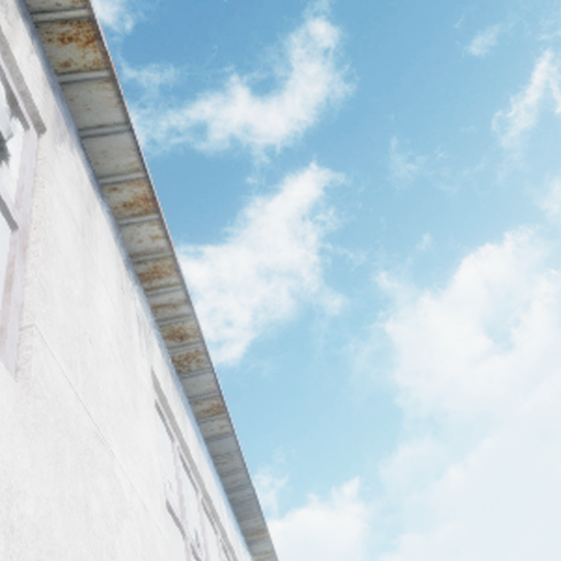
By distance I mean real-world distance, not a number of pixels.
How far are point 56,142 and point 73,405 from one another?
193cm

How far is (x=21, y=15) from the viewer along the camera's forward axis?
13.8 feet

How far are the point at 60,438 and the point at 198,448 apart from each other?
5.04 m

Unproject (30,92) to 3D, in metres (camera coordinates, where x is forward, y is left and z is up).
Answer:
(3.92, 1.47, 1.18)

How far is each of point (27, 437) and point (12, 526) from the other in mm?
377

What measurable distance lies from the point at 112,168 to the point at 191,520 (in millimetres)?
6454

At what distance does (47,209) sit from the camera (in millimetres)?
3628

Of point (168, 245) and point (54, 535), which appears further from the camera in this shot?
point (168, 245)

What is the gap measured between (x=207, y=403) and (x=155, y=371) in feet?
7.15

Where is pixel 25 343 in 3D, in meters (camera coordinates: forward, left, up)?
(2.86, 1.03, -0.24)

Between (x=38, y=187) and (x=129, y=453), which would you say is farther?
(x=129, y=453)

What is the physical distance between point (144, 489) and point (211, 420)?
4050 mm

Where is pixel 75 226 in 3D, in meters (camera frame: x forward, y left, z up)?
(4.21, 1.26, 0.39)

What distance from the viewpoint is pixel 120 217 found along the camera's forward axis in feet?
19.2

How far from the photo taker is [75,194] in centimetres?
446

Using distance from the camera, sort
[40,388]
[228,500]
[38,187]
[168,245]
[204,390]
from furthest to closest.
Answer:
[228,500] > [204,390] > [168,245] > [38,187] > [40,388]

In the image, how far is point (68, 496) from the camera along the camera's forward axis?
111 inches

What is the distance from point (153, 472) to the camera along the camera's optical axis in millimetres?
4714

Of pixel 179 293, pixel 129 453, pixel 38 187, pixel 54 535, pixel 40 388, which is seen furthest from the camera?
pixel 179 293

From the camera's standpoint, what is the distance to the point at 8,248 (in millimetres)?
3166

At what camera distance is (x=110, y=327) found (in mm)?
4519

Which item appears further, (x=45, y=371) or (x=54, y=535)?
(x=45, y=371)

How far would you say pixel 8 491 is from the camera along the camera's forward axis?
226cm
